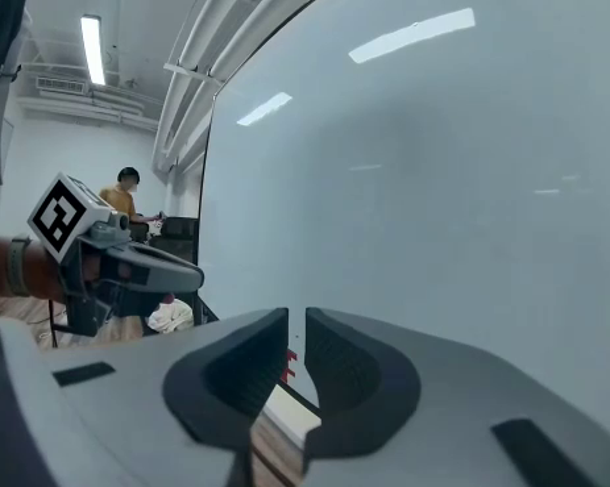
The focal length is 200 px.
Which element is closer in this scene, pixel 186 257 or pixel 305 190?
pixel 305 190

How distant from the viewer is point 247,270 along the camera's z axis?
1.530ft

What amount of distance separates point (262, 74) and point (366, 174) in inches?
18.22

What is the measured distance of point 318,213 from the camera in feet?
1.006

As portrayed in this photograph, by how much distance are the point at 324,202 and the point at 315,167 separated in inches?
2.45

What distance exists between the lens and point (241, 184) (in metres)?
0.484

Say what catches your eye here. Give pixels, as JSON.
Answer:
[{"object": "person", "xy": [123, 195]}]

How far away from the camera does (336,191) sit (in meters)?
0.279

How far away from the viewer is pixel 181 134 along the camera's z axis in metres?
1.601

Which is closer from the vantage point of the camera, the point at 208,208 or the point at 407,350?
the point at 407,350

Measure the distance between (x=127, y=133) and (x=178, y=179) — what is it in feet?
4.038

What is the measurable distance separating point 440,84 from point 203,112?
1692 mm

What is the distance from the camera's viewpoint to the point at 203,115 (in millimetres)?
1293

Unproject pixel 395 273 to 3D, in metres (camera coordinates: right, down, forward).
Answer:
(0.107, 0.037, 0.225)

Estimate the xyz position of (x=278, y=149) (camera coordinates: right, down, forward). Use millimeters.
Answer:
(-54, -192, 373)

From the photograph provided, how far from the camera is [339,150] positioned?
0.272 meters

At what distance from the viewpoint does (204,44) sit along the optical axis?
2.042 ft

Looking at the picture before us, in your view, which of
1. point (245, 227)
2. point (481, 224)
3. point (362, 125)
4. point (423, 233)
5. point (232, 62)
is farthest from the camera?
point (232, 62)
